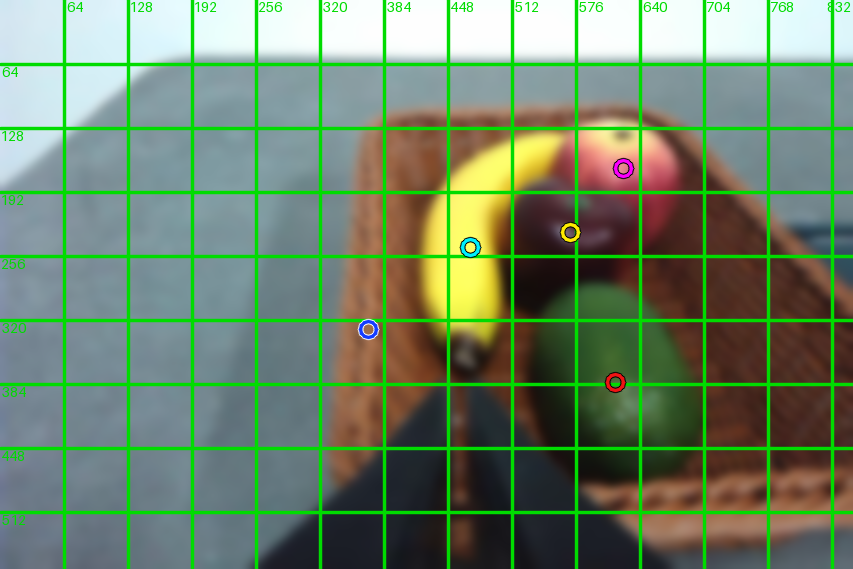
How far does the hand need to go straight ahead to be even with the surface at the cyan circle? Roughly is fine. 16 cm
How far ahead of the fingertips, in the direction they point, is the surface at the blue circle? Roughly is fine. 9 cm
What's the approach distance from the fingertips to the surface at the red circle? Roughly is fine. 8 cm
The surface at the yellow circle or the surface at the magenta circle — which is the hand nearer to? the surface at the yellow circle
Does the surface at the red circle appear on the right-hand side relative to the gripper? yep
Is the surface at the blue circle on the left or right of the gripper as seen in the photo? left
